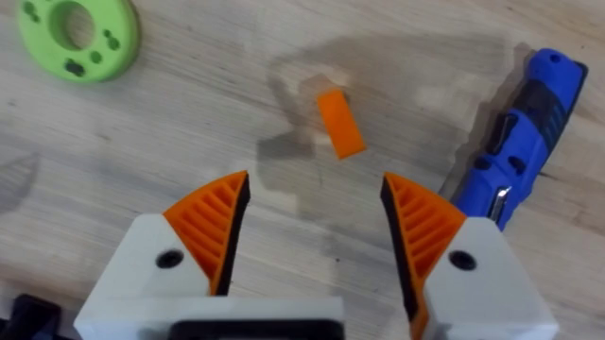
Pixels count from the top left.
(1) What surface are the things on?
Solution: They are on a light wooden surface.
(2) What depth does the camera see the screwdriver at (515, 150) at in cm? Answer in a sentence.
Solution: The screwdriver at (515, 150) sits about 28.0 cm away.
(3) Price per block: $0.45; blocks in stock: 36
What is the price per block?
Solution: The price per block is $0.45.
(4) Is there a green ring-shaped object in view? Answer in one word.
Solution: Yes
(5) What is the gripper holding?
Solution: The gripper isn't holding anything.
